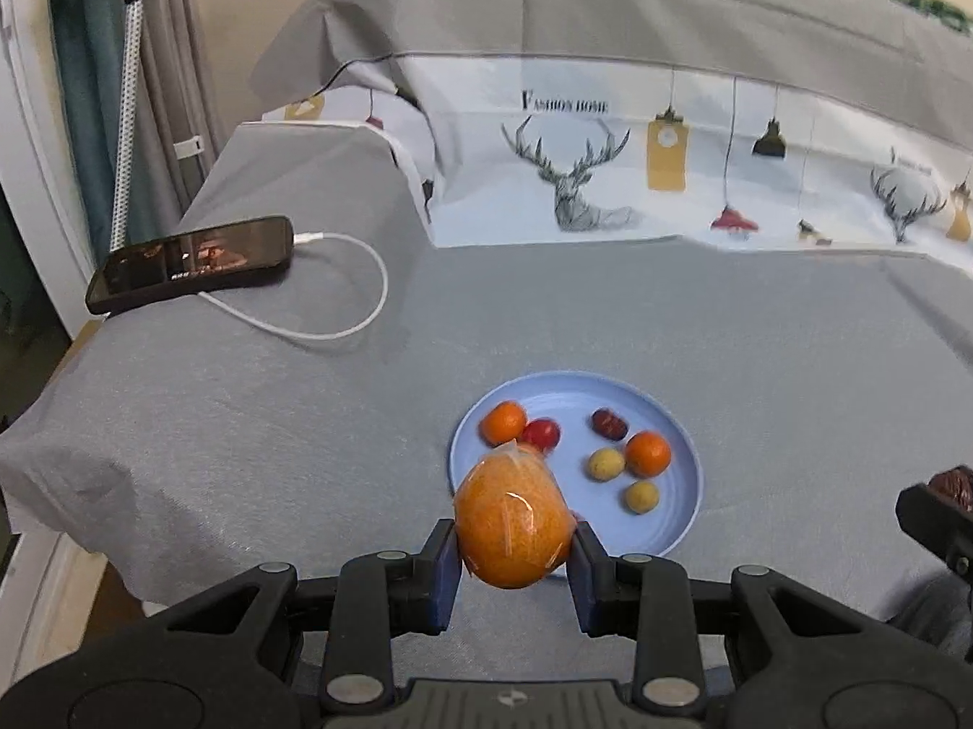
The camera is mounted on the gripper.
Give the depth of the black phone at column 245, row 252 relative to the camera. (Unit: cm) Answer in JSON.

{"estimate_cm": 33.5}

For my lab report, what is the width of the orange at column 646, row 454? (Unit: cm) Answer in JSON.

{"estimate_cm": 3.7}

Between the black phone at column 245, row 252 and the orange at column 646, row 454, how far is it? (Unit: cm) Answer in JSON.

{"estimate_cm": 33.8}

